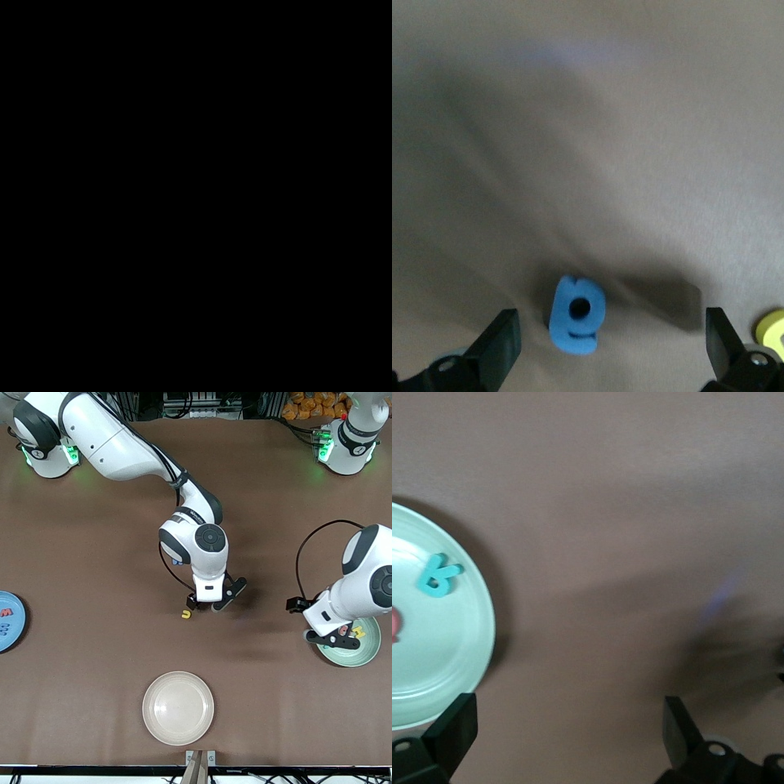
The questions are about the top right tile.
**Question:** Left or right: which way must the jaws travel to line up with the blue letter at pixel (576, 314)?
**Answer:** Should be left.

